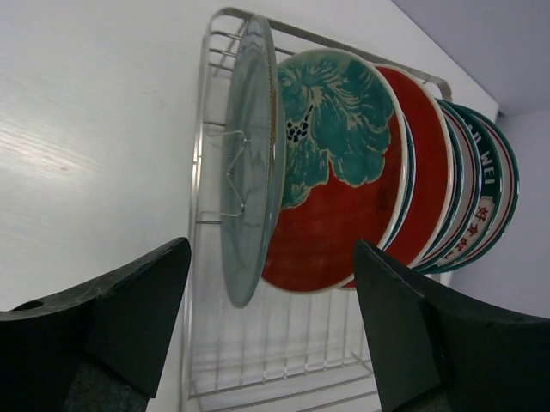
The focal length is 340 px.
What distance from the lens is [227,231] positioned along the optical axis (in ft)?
1.180

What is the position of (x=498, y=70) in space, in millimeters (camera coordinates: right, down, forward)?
(372, -229, 574)

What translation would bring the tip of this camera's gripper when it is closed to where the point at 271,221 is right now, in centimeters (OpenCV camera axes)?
(-0.1, -0.8, 5.4)

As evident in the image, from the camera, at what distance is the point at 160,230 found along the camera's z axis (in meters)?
0.364

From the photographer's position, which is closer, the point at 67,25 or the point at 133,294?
the point at 133,294

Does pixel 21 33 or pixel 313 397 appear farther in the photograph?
pixel 313 397

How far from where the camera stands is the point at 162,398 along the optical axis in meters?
0.371

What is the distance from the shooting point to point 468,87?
23.78 inches

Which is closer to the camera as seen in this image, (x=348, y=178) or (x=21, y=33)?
(x=348, y=178)

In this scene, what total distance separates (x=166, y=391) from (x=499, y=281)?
0.541m

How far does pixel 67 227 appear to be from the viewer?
324 mm

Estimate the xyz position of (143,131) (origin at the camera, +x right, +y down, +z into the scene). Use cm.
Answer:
(-14.6, -7.6, 35.3)

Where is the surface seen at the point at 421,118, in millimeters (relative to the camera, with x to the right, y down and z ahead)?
(110, -67, 265)

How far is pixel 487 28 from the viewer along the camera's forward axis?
1.651 ft

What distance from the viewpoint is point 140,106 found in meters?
0.350

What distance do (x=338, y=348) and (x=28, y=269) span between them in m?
0.388

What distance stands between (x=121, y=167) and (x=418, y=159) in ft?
0.928

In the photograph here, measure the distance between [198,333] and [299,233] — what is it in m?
0.183

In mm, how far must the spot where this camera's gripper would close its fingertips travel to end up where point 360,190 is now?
135

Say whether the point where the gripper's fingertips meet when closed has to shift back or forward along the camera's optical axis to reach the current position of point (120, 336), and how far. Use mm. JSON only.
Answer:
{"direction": "back", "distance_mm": 61}

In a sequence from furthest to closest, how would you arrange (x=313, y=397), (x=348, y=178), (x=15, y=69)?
(x=313, y=397) → (x=15, y=69) → (x=348, y=178)

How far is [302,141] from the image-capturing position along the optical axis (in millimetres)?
321

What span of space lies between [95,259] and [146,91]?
0.593 feet

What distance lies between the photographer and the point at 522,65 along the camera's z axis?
0.545 meters

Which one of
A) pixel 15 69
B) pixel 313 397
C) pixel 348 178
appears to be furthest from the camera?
pixel 313 397

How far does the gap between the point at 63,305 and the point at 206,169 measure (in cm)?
32.0

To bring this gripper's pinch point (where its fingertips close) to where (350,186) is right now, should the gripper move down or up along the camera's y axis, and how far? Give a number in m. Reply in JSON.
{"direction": "up", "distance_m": 0.033}
